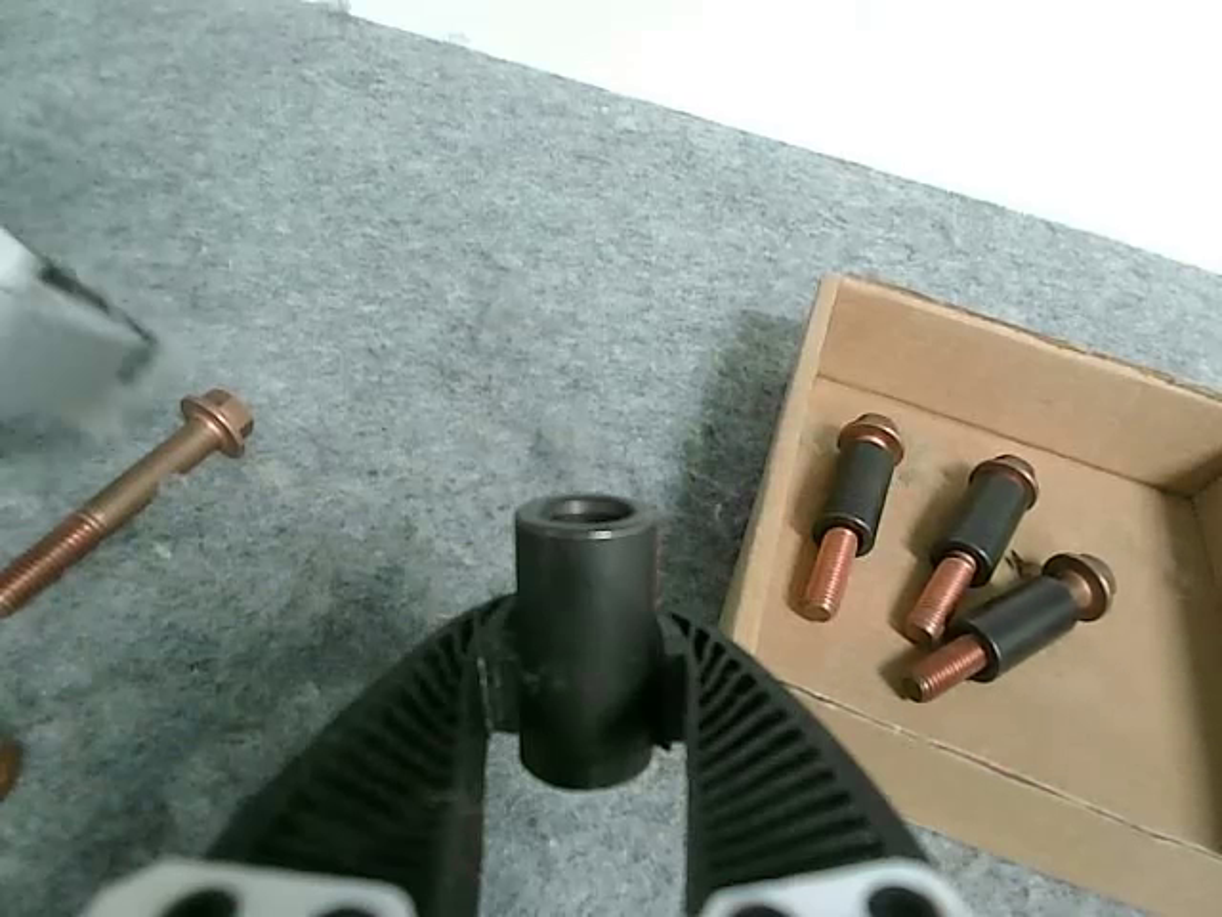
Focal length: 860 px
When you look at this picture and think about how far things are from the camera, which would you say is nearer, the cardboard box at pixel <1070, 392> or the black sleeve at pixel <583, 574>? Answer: the black sleeve
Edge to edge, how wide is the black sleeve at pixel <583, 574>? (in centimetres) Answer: 2.4 centimetres
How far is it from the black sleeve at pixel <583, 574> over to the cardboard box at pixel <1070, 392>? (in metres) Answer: 0.229 metres
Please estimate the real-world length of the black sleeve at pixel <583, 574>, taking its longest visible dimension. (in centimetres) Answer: 3.9 centimetres
